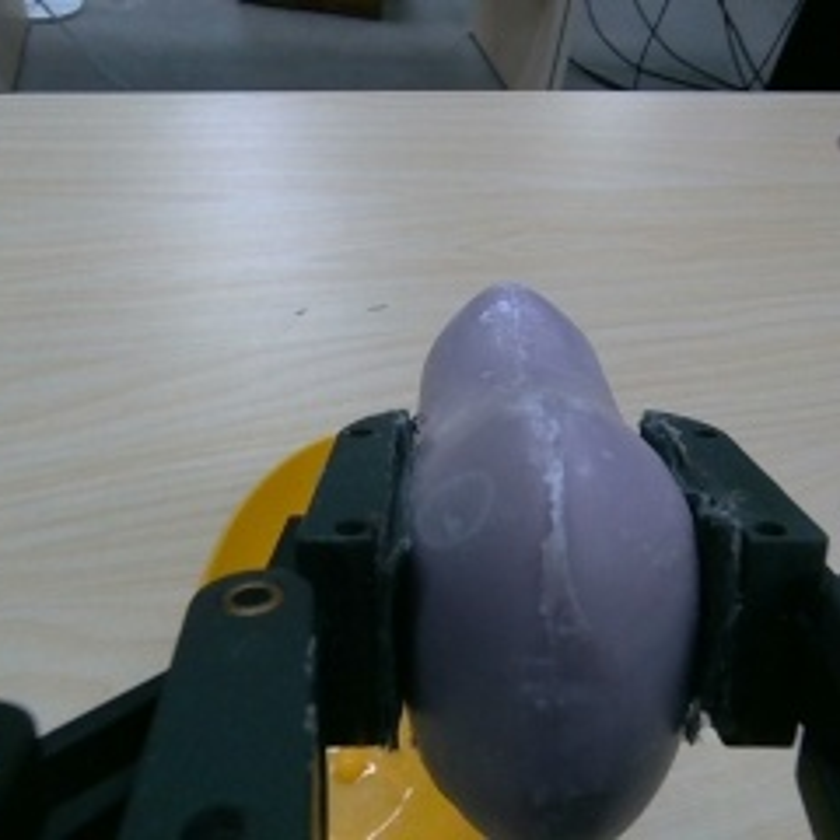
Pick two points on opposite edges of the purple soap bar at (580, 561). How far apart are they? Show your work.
Real size: about 2.9 cm
Edges: (414, 561), (694, 561)
Size in pixels = 694 - 414 = 280 px
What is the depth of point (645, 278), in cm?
38.1
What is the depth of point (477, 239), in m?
0.38
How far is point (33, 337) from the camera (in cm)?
30.0
